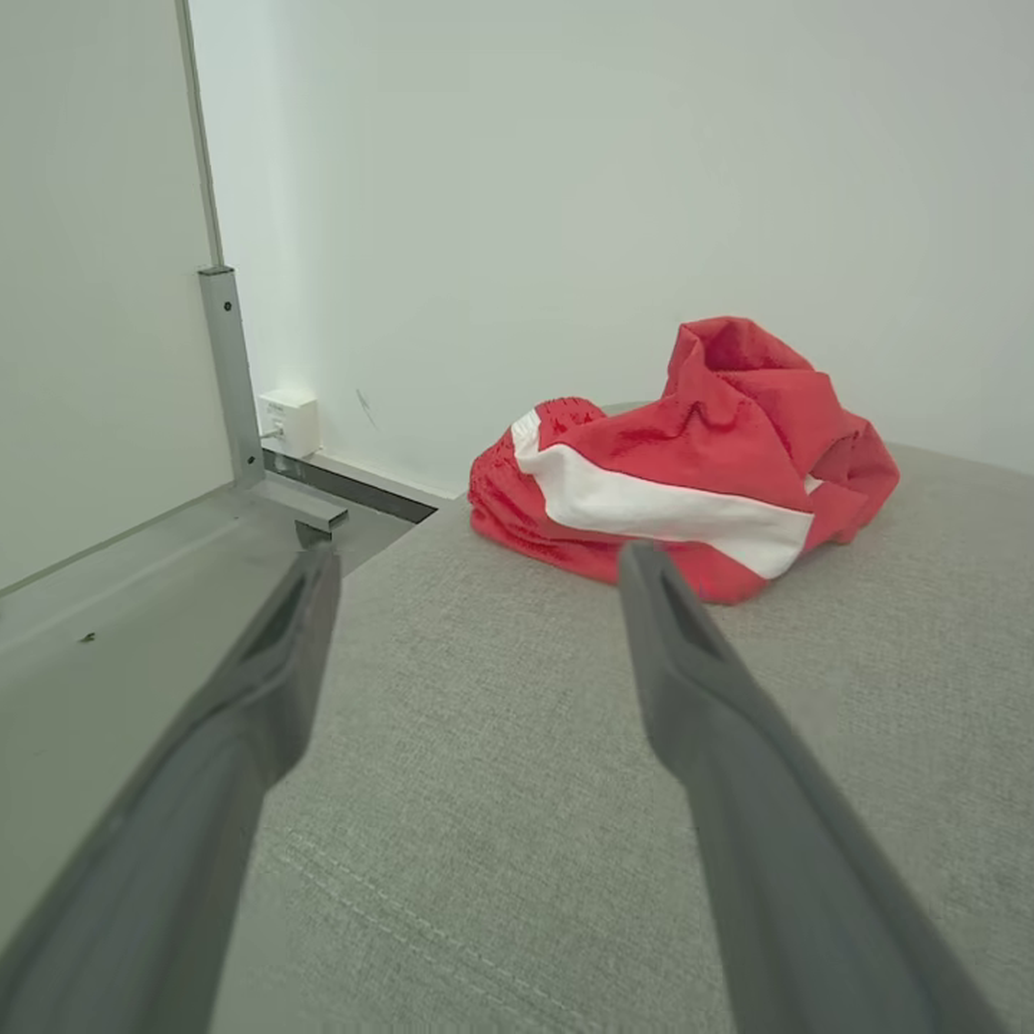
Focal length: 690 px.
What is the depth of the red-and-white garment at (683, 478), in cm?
33.7
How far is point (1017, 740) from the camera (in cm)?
25.5
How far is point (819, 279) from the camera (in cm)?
64.5
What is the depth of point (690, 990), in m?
0.202
